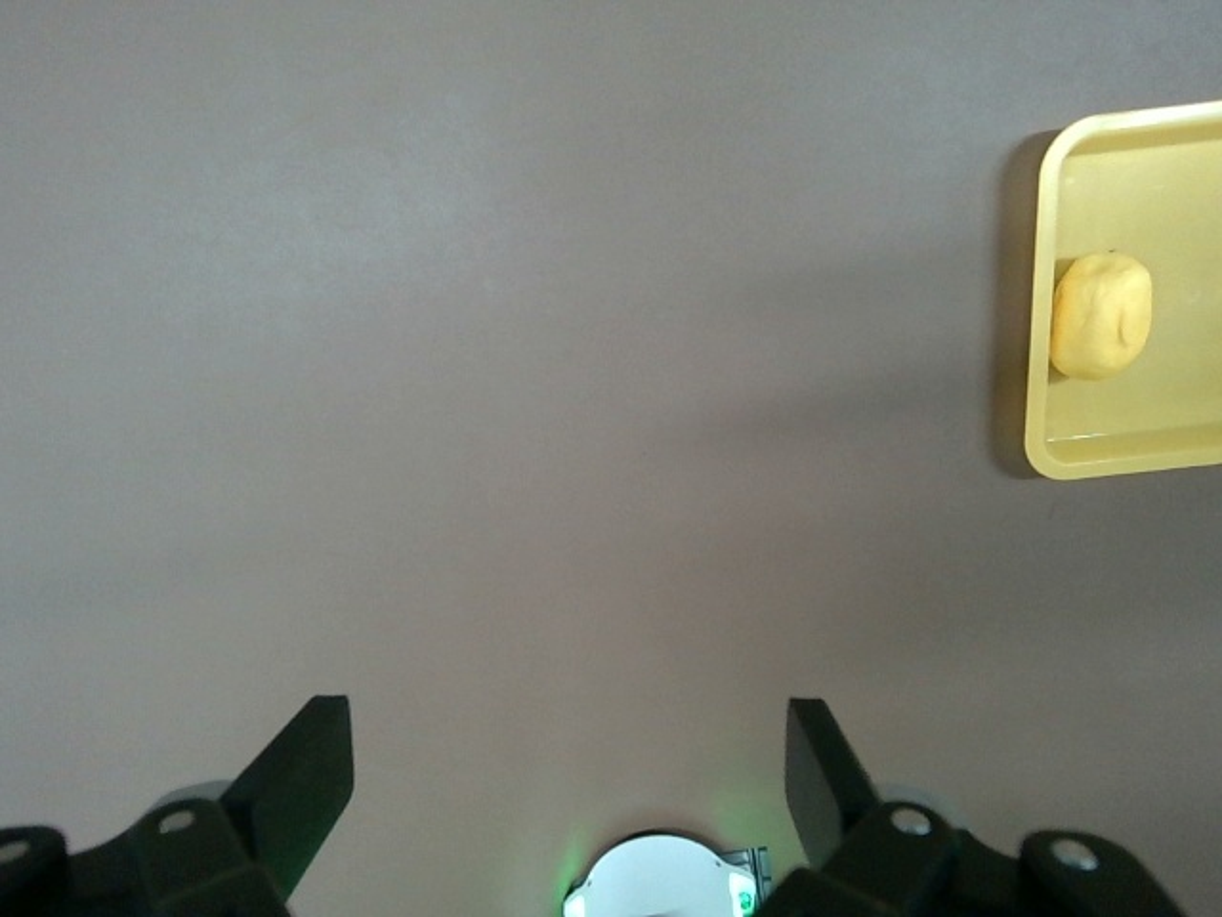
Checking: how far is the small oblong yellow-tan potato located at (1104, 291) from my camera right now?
21 in
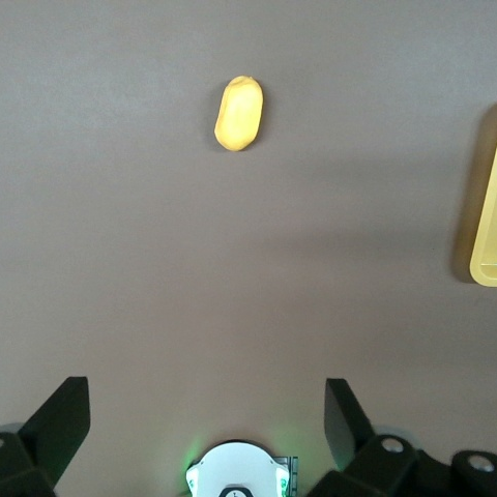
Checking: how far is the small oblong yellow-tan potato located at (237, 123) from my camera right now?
20 in
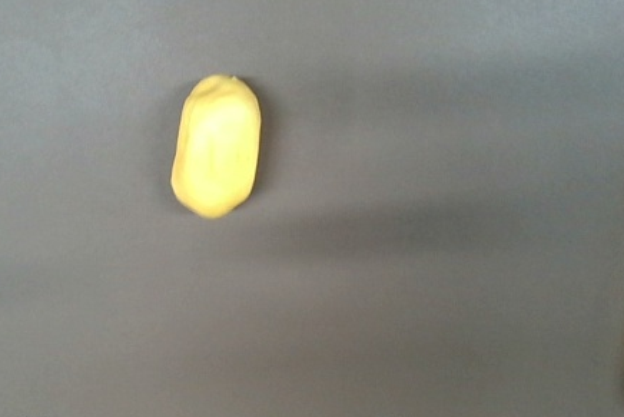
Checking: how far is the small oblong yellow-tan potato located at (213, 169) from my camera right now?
14 in
